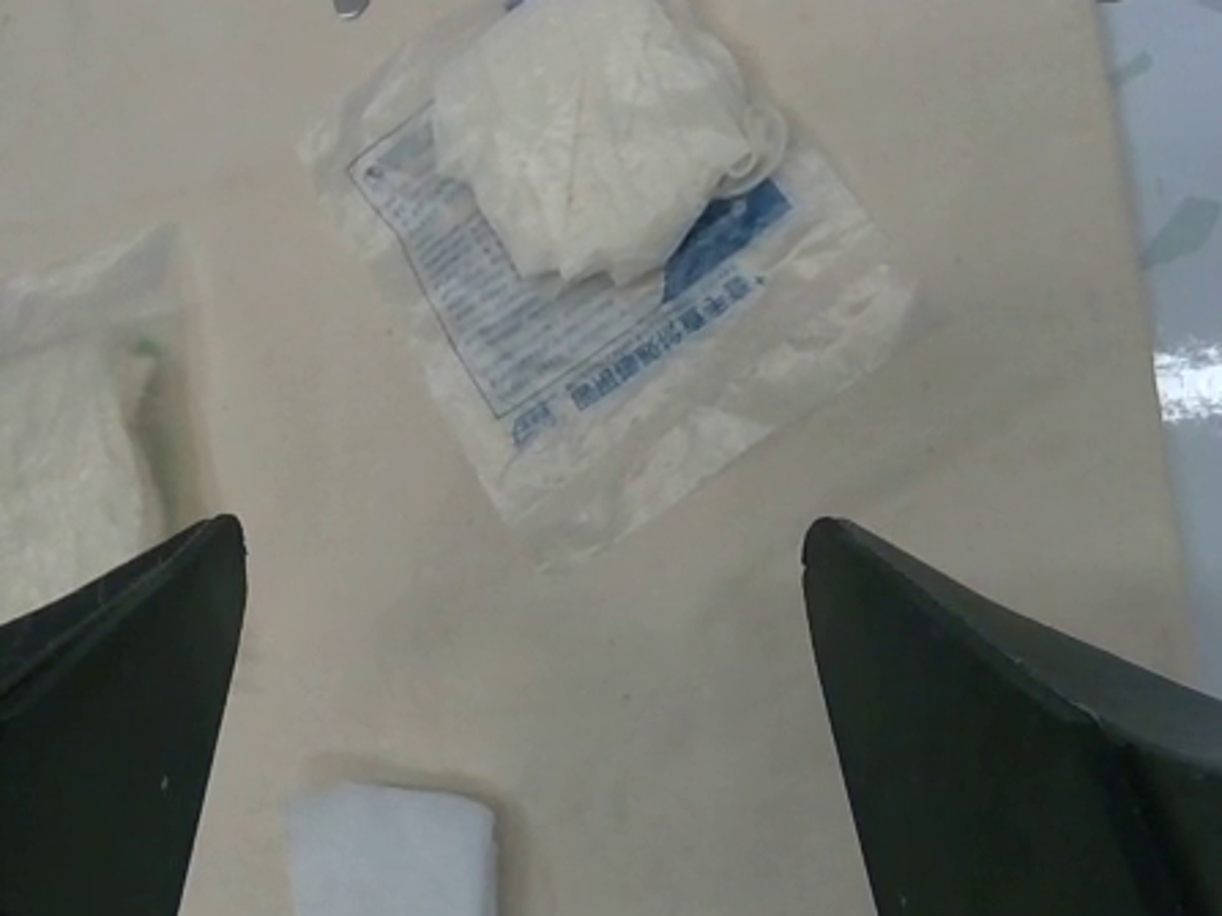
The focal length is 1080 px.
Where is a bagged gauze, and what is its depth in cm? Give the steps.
Location: (594, 118)
Endpoints: (484, 212), (710, 35)
Size in pixels = √((710 − 484)² + (212 − 35)²) = 287 px
Real size ≈ 6.3 cm
Depth = focal length × real size ÷ size in pixels = 1080 × 6.3 ÷ 287 = 23.7 cm
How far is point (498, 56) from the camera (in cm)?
24.9
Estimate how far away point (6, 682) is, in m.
0.09
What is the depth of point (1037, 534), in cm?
20.5
